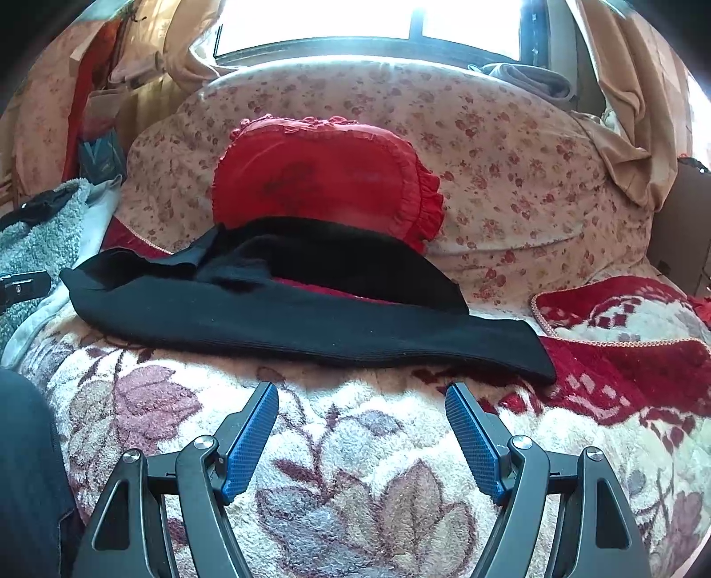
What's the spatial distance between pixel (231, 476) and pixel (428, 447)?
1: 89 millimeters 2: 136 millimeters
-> 2
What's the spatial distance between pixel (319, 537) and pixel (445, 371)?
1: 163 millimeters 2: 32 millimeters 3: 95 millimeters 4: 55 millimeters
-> 1
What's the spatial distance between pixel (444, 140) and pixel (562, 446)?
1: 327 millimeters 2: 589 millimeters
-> 2
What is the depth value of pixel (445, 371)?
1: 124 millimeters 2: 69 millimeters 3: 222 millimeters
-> 3
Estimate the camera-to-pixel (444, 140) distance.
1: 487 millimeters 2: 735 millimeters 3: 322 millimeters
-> 1
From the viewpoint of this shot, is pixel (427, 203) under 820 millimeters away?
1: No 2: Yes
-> 2
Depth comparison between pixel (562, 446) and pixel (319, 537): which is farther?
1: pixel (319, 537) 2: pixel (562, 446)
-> 2
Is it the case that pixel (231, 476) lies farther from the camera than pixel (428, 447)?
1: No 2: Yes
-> 1
